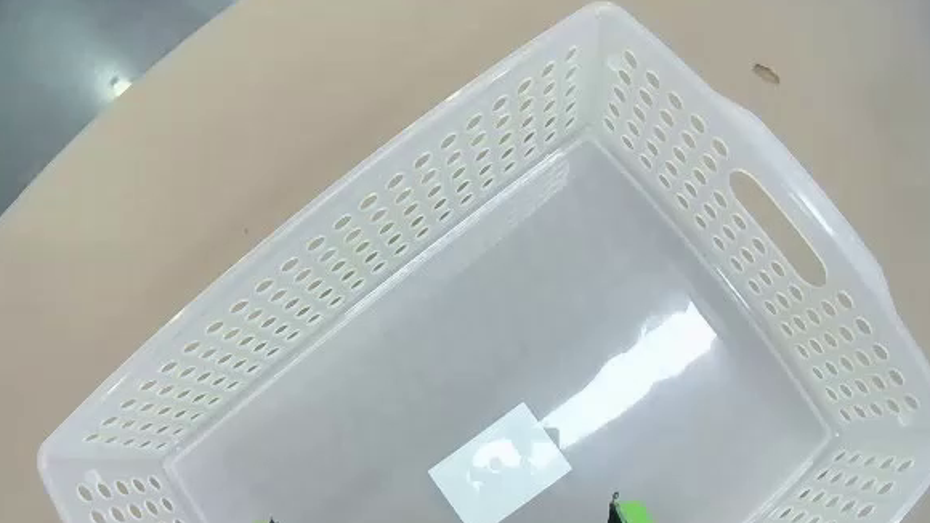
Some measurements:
### In the image, should the white sticker move up or down to reach the basket seen at (536, 312)?
up

### Is the white sticker narrow enough to go between the gripper's fingers at their full opening of 1.9 cm?
no

